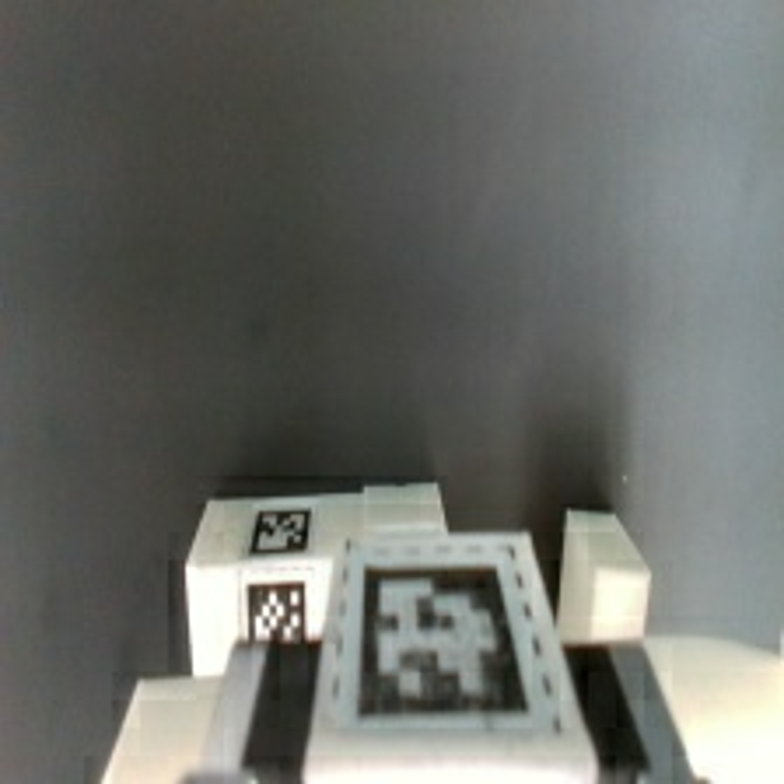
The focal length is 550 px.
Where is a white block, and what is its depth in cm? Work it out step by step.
Position in the image: (607, 582)
Endpoints: (561, 576), (648, 582)
Apparent span = √((648 - 561)² + (582 - 576)²) = 87 px
True span ≈ 3.4 cm
Distance = focal length × true span / apparent span = 550 × 3.4 / 87 = 21.5 cm
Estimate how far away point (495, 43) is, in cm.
19.8
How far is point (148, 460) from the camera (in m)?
0.214
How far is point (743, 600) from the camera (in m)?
0.240
